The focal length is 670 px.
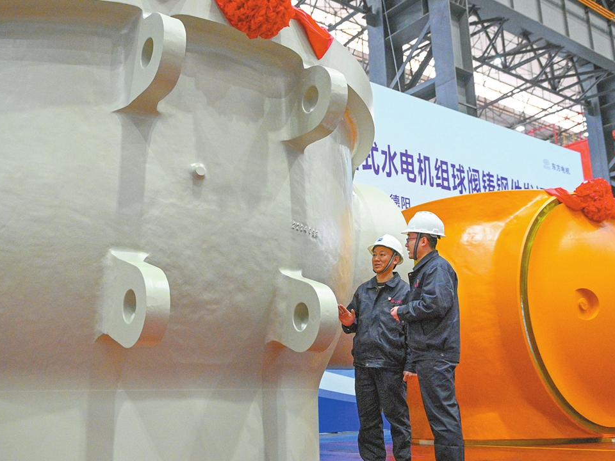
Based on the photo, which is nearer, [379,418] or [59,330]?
[59,330]

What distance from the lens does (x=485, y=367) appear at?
409 cm

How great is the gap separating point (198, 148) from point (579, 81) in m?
12.2

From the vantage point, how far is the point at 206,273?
1980 mm

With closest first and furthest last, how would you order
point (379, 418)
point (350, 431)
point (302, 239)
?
point (302, 239) → point (379, 418) → point (350, 431)

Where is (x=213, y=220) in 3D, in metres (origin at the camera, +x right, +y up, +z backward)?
(-0.28, 0.03, -2.00)

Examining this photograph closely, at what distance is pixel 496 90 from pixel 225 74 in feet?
54.8

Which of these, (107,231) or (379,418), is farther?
(379,418)

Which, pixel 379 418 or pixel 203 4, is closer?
pixel 203 4

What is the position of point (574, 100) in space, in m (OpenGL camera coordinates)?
(5.36, 2.62, -13.36)

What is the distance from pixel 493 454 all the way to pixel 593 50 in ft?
30.9

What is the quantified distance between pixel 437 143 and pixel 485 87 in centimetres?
1131

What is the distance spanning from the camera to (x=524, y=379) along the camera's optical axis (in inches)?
158

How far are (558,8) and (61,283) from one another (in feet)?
34.2

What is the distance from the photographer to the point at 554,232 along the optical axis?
4.34 meters

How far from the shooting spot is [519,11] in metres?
9.45

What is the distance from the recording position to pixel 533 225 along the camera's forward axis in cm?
424

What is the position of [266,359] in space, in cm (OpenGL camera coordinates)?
(-13, -42, -217)

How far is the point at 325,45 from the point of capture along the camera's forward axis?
232cm

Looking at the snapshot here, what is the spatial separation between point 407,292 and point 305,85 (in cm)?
113

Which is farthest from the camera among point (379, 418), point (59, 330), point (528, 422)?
point (528, 422)

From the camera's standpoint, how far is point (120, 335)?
1.79 m

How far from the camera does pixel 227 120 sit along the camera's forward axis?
2.07 metres
